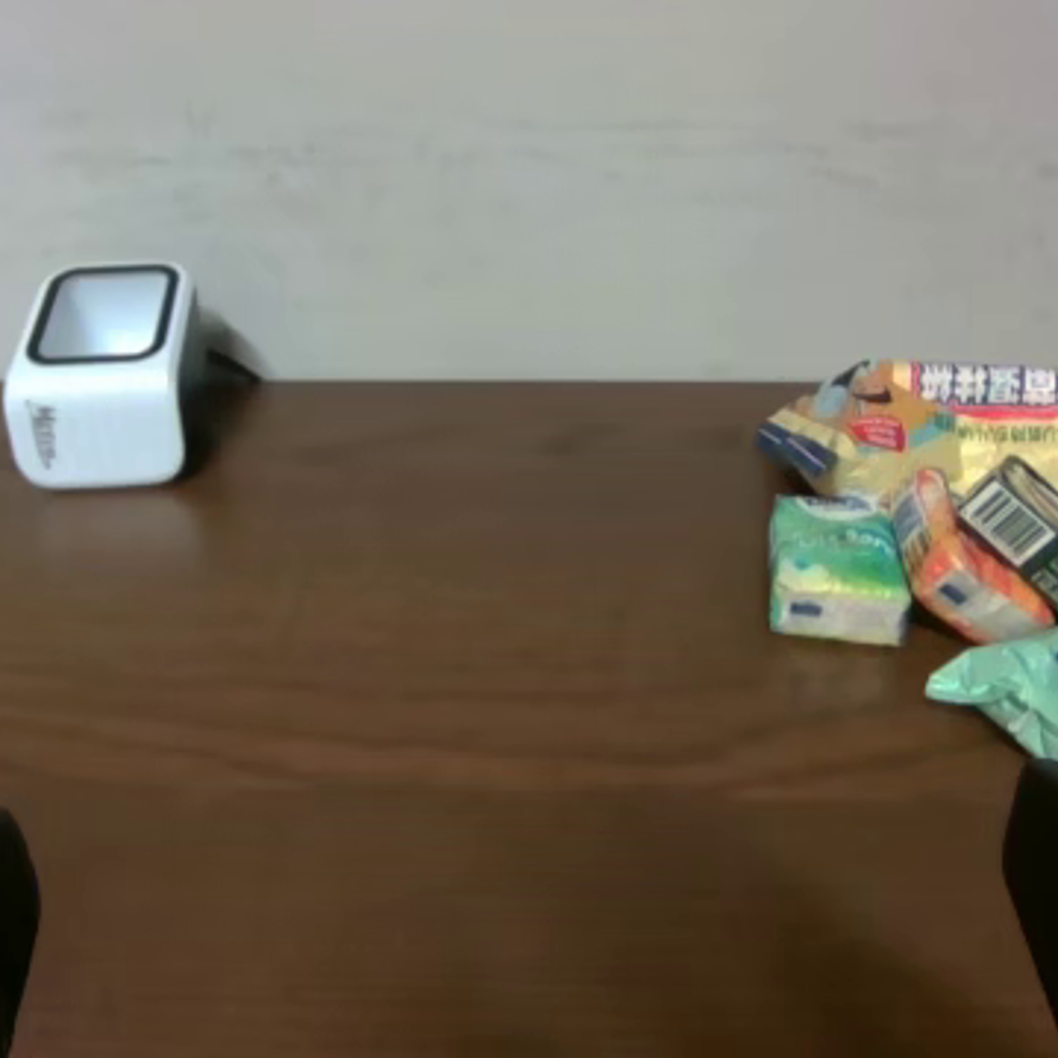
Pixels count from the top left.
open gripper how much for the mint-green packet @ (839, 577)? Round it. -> approx. 5 centimetres
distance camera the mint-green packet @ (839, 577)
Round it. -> approx. 38 centimetres
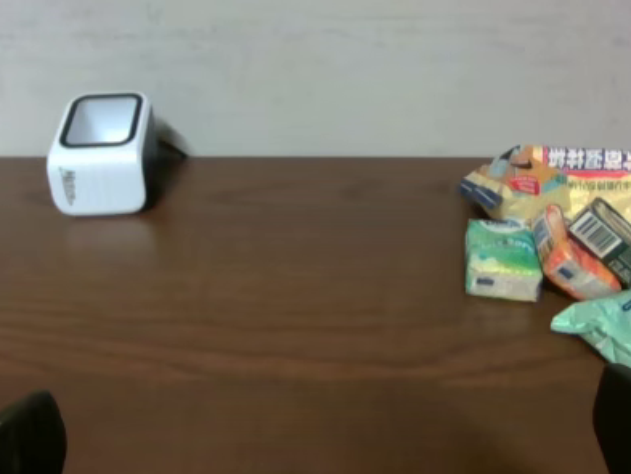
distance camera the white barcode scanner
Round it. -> approx. 48 centimetres
